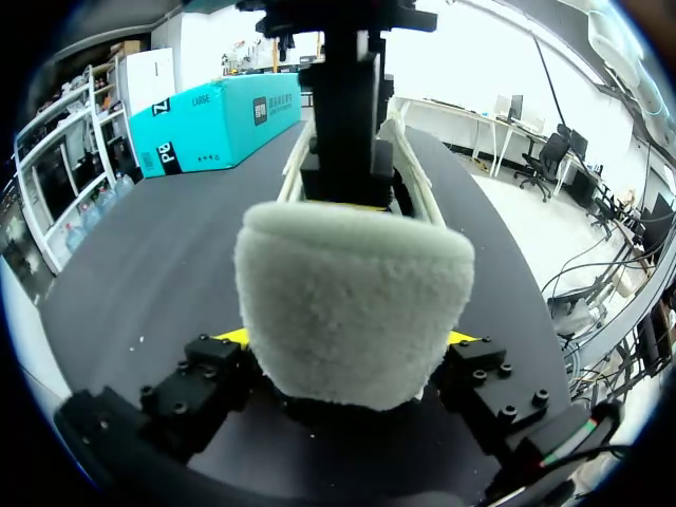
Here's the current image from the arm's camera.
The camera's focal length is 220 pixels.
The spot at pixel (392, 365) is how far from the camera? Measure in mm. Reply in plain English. Roughly 59 millimetres.
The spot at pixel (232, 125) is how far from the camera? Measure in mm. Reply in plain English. Roughly 290 millimetres.
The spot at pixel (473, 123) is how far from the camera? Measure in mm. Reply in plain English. Roughly 2424 millimetres.
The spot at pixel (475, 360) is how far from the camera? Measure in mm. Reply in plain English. Roughly 61 millimetres.
